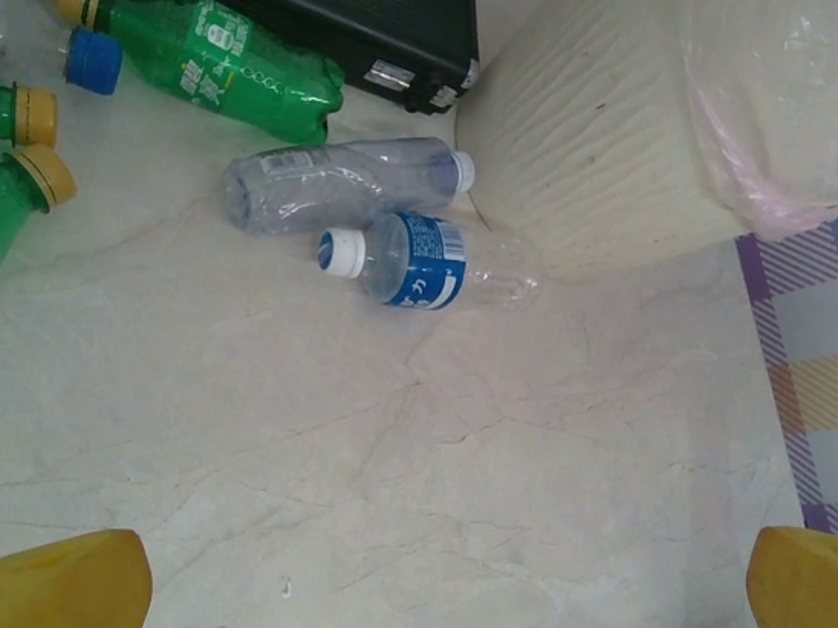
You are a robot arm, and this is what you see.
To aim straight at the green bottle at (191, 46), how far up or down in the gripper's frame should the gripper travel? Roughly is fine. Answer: 3 inches up
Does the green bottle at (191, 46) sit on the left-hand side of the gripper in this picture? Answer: Yes
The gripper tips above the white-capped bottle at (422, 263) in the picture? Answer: No
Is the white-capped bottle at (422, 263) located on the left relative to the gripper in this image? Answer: Yes
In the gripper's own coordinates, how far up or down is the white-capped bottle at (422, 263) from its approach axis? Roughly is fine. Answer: 2 inches down
